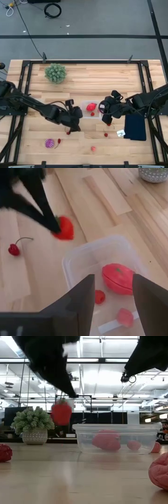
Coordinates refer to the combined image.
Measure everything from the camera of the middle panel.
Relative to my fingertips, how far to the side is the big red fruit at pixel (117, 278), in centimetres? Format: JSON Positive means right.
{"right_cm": 1.4}
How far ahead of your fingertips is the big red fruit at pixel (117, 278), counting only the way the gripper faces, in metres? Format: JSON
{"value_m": 0.118}
